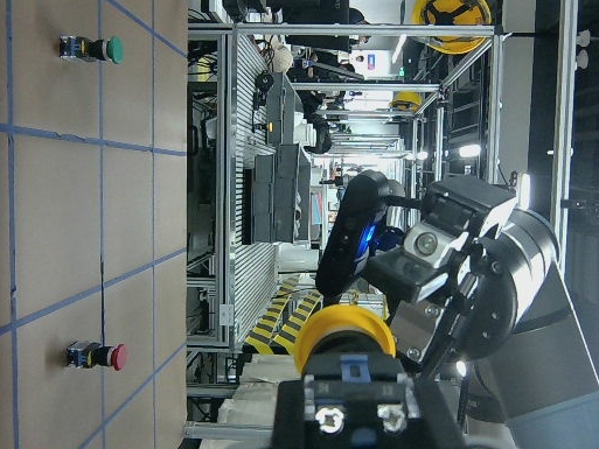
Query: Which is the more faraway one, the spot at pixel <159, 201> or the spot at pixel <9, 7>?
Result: spot at pixel <159, 201>
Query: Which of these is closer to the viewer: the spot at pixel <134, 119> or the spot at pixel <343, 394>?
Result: spot at pixel <343, 394>
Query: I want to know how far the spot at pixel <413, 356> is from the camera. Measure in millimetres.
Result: 266
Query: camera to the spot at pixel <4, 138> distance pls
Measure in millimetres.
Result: 646
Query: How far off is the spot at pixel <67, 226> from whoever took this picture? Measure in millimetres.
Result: 792
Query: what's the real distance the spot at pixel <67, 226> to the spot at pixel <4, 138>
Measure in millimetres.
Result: 179
